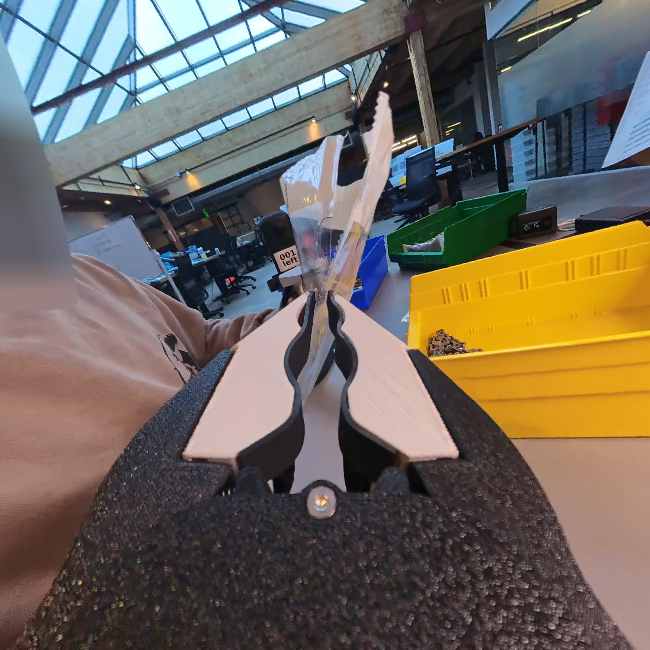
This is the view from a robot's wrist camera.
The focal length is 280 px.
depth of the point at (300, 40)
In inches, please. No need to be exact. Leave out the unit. 171
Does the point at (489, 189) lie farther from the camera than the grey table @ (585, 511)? yes
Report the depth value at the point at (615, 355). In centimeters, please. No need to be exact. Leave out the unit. 18
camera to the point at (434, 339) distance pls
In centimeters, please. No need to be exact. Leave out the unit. 39
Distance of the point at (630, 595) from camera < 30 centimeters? yes
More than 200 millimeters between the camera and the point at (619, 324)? yes
